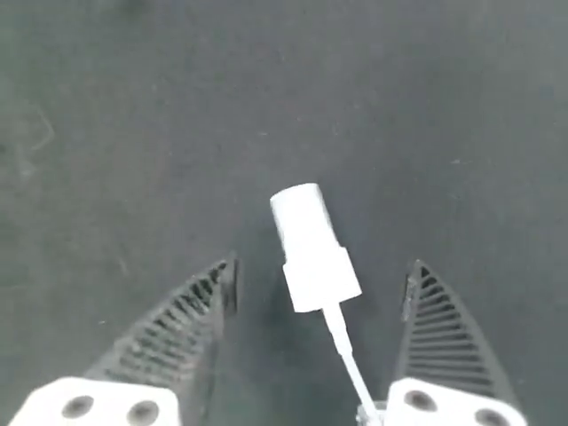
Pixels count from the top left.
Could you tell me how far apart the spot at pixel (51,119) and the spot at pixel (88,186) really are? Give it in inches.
roughly 1.2 inches
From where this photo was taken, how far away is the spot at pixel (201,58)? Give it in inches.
roughly 6.8 inches
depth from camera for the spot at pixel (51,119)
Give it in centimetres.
roughly 15.8 centimetres
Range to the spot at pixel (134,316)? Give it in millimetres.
roughly 154 millimetres
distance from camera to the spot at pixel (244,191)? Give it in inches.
roughly 6.6 inches
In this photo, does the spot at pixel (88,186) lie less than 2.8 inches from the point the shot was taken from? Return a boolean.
false
